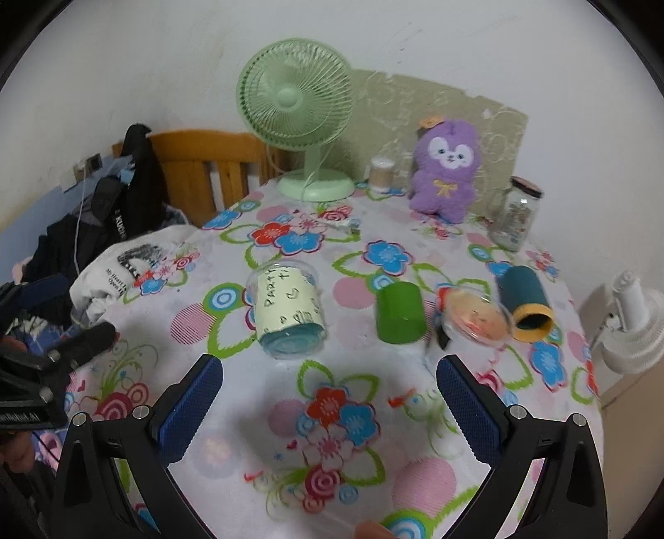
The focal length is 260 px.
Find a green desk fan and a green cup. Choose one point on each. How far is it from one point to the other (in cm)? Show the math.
Green desk fan: at (296, 116), depth ~ 35.3 cm
Green cup: at (399, 313), depth ~ 23.2 cm
Gap across the image ~ 32.6 cm
Depth gap = 35.3 - 23.2 = 12.1 cm
Straight-line distance = sqrt(gap across the image**2 + depth gap**2) = sqrt(32.6**2 + 12.1**2) = 34.8 cm
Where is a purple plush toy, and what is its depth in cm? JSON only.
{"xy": [447, 171], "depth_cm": 41.9}
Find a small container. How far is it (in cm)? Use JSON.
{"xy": [382, 173], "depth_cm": 52.3}
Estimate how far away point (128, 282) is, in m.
0.403
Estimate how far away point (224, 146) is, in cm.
61.1
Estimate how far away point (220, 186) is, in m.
0.716
